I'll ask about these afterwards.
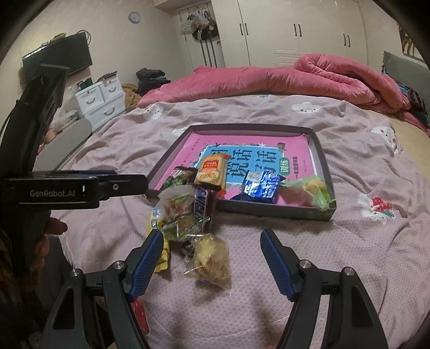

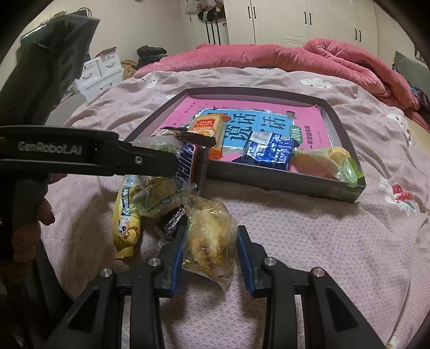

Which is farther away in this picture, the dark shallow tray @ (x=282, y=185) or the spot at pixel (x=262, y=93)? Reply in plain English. In terms of distance to the camera, between the dark shallow tray @ (x=282, y=185) and the spot at pixel (x=262, y=93) the larger belongs to the spot at pixel (x=262, y=93).
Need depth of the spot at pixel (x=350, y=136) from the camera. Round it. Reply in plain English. The spot at pixel (x=350, y=136) is at a depth of 19 centimeters.
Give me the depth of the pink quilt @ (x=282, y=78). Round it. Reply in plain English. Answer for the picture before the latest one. As far as I can tell, the pink quilt @ (x=282, y=78) is 57 centimeters from the camera.
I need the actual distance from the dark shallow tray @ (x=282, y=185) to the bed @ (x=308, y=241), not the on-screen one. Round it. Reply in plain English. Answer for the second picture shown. The estimated distance from the bed @ (x=308, y=241) to the dark shallow tray @ (x=282, y=185) is 6 centimeters.
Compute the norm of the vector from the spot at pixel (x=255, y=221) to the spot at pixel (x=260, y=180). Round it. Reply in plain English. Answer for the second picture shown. Going straight from the spot at pixel (x=255, y=221) to the spot at pixel (x=260, y=180) covers 4 centimeters.
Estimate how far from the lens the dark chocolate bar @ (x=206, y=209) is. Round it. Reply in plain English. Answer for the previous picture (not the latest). Relative to the camera, the dark chocolate bar @ (x=206, y=209) sits at a depth of 20 centimeters.
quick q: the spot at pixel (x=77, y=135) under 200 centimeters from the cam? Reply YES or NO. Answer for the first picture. YES
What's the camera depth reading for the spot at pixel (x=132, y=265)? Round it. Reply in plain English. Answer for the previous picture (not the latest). Looking through the camera, the spot at pixel (x=132, y=265) is about 7 centimeters away.
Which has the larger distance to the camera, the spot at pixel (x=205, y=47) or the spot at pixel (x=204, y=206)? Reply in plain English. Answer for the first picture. Between the spot at pixel (x=205, y=47) and the spot at pixel (x=204, y=206), the greater distance from the camera belongs to the spot at pixel (x=205, y=47).
